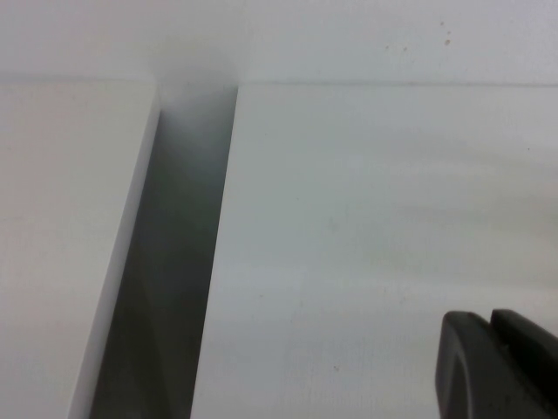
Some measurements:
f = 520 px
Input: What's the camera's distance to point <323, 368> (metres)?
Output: 0.303 m.
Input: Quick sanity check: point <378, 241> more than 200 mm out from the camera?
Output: Yep.
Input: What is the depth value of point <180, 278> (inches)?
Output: 30.8 in.
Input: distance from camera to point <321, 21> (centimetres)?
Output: 53.2 cm.
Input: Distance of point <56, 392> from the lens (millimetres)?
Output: 298 mm.
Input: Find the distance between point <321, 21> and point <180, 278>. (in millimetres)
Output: 424 mm.
